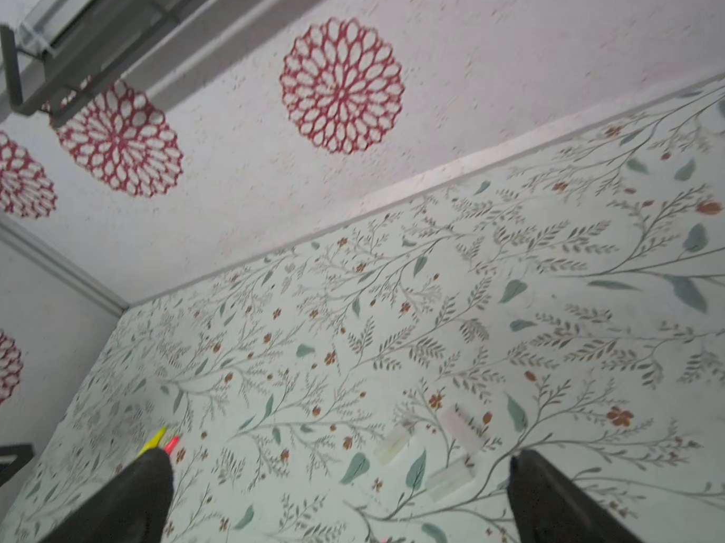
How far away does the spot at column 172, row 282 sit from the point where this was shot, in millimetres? Roughly 795 mm from the viewpoint.
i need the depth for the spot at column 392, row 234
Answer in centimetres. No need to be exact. Estimated at 51 cm.
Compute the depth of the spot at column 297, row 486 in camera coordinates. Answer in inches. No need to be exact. That's 14 in.
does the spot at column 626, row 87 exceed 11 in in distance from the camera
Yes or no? yes
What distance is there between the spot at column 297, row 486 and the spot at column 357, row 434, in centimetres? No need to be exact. Roughly 8 cm in a straight line.
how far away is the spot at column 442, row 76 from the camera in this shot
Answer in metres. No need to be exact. Its depth is about 0.46 m.
